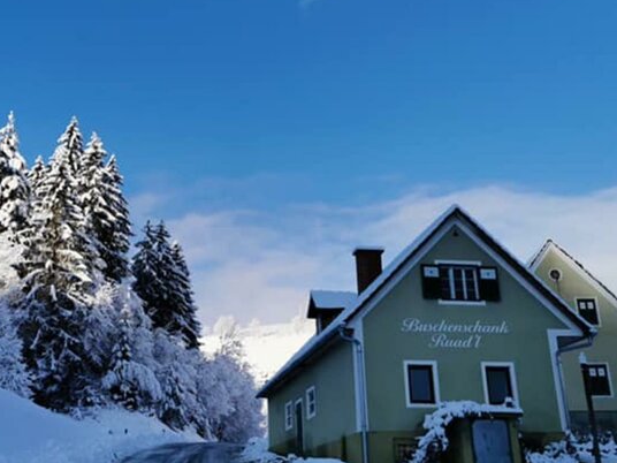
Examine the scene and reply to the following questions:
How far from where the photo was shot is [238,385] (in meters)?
60.3

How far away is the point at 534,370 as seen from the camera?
2421 cm

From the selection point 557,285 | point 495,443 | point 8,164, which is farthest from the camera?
point 8,164

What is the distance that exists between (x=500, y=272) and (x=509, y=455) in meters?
6.64

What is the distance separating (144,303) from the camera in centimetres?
4466

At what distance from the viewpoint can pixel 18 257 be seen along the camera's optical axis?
121 feet

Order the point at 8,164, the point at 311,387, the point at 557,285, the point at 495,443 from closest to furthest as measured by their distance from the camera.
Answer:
the point at 495,443, the point at 311,387, the point at 557,285, the point at 8,164

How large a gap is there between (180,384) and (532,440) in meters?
27.5

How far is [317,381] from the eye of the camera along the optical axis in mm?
26912

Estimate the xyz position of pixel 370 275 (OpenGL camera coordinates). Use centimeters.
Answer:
(238, -174, -2809)

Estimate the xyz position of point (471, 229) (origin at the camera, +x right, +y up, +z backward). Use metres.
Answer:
(5.62, 0.07, -25.18)

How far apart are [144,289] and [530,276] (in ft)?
108

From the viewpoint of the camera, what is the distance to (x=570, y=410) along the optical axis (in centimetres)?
3209

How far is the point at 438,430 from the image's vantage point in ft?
69.4

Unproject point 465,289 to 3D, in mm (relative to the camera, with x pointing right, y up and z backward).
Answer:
(5277, -1964, -24544)

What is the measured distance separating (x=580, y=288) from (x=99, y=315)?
971 inches

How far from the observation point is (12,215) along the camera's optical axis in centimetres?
4011

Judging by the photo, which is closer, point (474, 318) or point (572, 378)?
point (474, 318)

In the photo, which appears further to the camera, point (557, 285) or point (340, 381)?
point (557, 285)

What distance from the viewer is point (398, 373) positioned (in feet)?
74.3

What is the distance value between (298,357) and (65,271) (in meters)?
17.2

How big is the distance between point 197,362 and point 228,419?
9661 mm

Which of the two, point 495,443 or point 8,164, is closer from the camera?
point 495,443
